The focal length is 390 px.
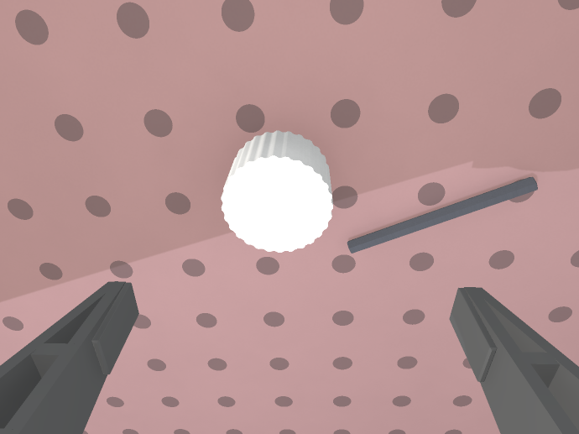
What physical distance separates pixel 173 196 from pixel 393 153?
3.82 inches

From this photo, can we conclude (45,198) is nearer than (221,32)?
No

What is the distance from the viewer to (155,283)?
0.204 m

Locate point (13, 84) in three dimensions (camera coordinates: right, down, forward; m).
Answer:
(-0.106, -0.051, 0.152)

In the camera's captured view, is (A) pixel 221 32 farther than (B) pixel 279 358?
No

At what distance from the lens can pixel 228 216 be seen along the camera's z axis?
15.1 cm

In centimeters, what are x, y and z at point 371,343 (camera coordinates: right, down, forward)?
(4.6, 7.1, 22.3)

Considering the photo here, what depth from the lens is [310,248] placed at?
18.9 cm

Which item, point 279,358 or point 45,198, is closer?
point 45,198

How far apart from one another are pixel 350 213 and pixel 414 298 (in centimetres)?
6.2

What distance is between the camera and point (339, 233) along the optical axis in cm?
18.4

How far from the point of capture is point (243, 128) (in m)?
0.158

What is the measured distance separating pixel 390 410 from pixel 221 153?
0.658ft

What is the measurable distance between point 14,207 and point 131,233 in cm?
5.4

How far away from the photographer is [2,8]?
138mm

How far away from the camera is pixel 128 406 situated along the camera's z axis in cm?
26.5

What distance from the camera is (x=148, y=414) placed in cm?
26.8
